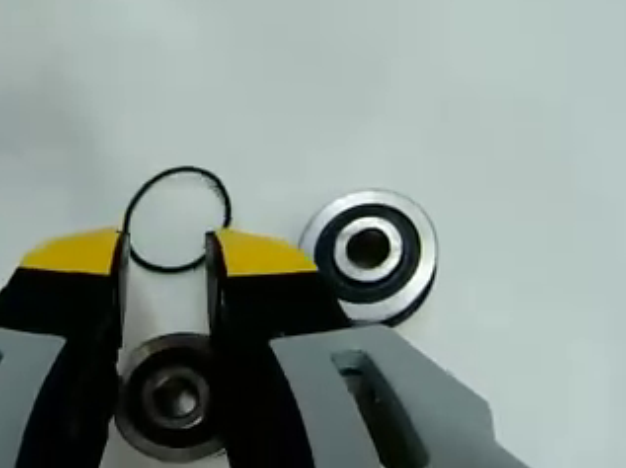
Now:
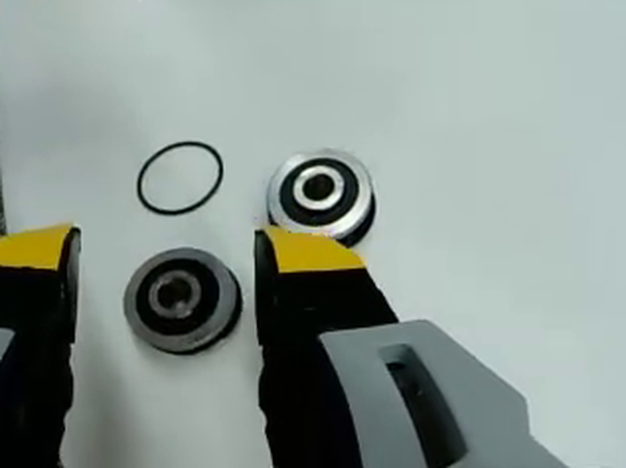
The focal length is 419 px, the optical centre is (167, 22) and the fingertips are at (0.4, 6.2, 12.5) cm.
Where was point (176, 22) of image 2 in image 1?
[157, 7]
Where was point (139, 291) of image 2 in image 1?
[128, 388]
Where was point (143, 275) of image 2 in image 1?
[133, 367]
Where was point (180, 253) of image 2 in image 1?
[178, 340]
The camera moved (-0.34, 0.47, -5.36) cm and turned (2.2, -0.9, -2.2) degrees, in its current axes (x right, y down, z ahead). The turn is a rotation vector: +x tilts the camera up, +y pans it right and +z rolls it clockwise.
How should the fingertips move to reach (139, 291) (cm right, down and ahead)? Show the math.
In image 1: (128, 388)
Lens distortion: too large to triangulate
Estimated depth ≈ 13.4 cm
Right of the camera ≈ -1.1 cm
Down from the camera ≈ 10.1 cm
Offset = (right, down, depth) − fingertips = (-1.1, 10.1, 13.4) − (0.4, 6.2, 12.5) = (-1.5, 3.9, 0.9) cm
Between the fingers? no
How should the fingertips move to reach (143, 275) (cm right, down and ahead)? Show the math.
In image 1: (133, 367)
Lens distortion: too large to triangulate
Estimated depth ≈ 13.9 cm
Right of the camera ≈ -0.9 cm
Down from the camera ≈ 9.7 cm
Offset = (right, down, depth) − fingertips = (-0.9, 9.7, 13.9) − (0.4, 6.2, 12.5) = (-1.3, 3.5, 1.4) cm
Between the fingers? no
